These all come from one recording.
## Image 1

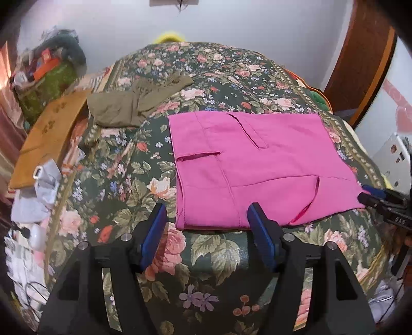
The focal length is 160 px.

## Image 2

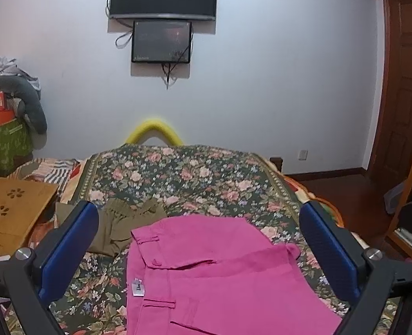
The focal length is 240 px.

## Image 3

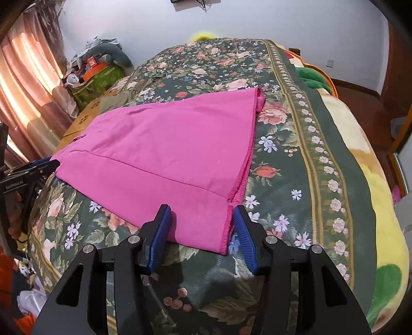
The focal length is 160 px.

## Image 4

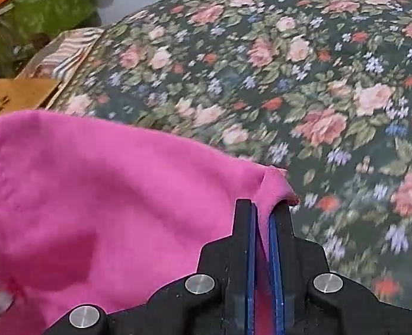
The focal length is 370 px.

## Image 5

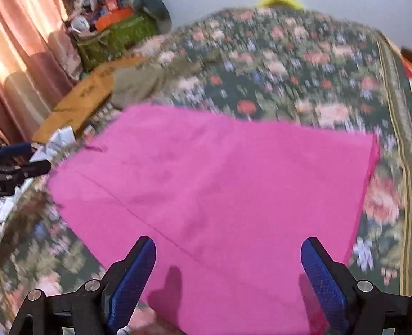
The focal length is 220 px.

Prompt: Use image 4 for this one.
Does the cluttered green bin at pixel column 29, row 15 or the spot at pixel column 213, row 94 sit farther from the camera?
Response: I'd go with the cluttered green bin at pixel column 29, row 15.

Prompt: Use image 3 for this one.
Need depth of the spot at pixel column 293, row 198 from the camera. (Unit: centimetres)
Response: 11.6 centimeters or so.

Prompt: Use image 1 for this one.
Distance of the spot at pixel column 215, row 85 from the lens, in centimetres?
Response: Somewhere near 36.4 centimeters.

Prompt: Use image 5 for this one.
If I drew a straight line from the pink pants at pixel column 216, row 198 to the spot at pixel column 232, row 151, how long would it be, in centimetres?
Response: About 6.2 centimeters.

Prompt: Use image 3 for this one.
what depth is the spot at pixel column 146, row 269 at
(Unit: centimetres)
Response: Approximately 6.3 centimeters.

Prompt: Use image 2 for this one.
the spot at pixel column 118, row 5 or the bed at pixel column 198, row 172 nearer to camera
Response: The bed at pixel column 198, row 172, it seems.

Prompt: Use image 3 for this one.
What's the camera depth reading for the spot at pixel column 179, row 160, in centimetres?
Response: The spot at pixel column 179, row 160 sits about 15.8 centimeters away.

